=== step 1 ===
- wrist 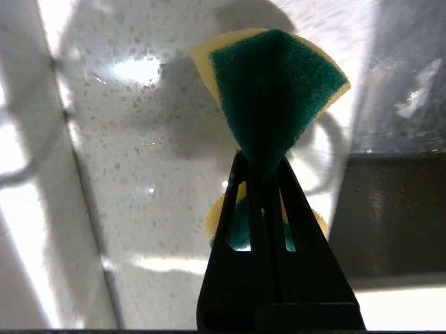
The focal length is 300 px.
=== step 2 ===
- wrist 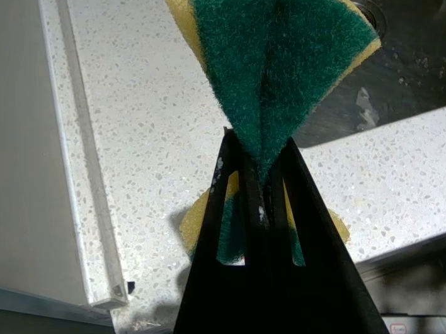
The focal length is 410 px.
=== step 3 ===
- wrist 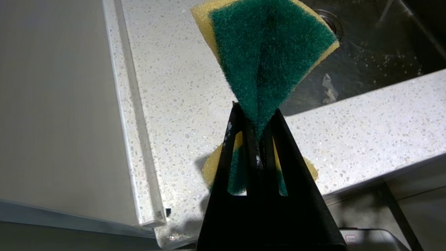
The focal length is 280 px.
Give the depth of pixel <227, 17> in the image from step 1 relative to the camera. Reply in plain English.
It's 5.3 in away.

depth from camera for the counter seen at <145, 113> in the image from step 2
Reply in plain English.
Depth: 12.9 in.

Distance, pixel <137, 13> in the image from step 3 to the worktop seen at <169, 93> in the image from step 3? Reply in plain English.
5.2 in or so.

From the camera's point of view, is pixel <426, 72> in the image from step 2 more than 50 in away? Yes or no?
no

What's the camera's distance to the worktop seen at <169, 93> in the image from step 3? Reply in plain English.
Estimated at 12.9 in.

